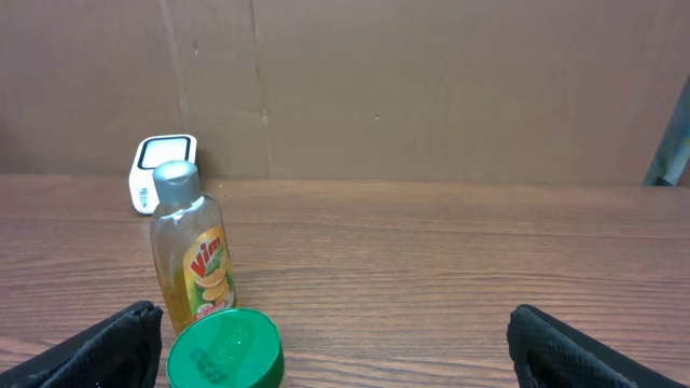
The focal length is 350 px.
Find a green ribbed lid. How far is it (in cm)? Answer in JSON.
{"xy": [226, 351], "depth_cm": 20.6}
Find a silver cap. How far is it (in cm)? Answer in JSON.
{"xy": [176, 174], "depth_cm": 25.1}
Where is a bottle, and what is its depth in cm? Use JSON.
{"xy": [188, 231], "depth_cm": 26.2}
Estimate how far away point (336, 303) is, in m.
0.36
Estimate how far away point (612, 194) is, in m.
0.58
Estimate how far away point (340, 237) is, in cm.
46.5
